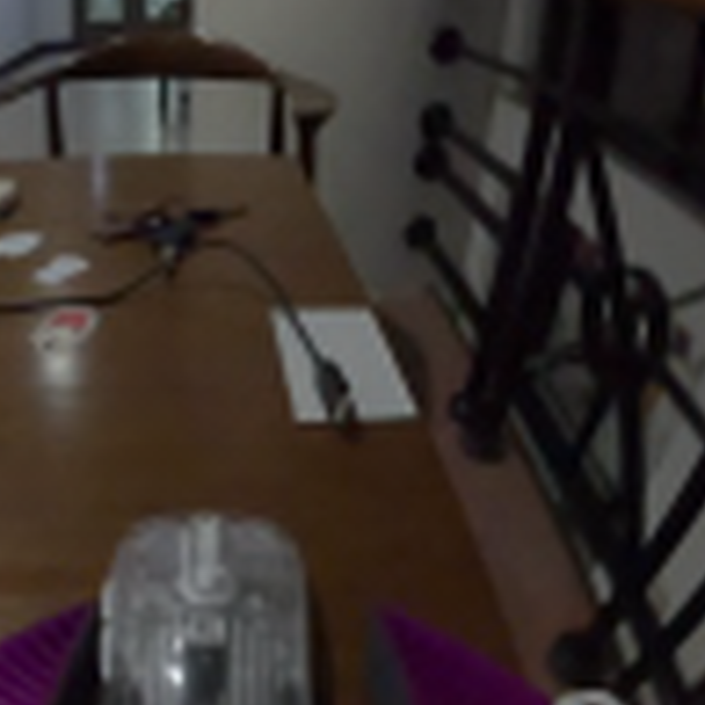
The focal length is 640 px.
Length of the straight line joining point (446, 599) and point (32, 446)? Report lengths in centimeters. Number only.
18.6
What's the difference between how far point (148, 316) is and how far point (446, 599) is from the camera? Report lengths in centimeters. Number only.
12.9
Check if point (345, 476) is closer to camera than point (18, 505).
no
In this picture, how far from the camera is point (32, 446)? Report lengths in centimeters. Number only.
25.1
